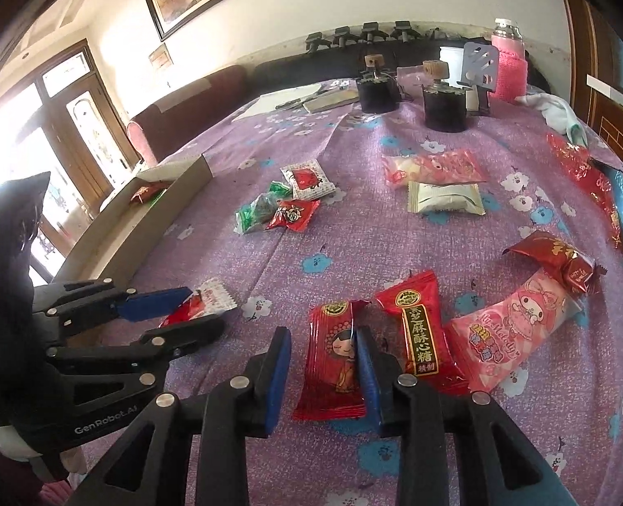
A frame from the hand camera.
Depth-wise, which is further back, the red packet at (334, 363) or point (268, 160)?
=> The farther one is point (268, 160).
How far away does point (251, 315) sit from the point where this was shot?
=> Around 0.153 metres.
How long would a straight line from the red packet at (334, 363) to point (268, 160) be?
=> Roughly 0.262 metres in a straight line.
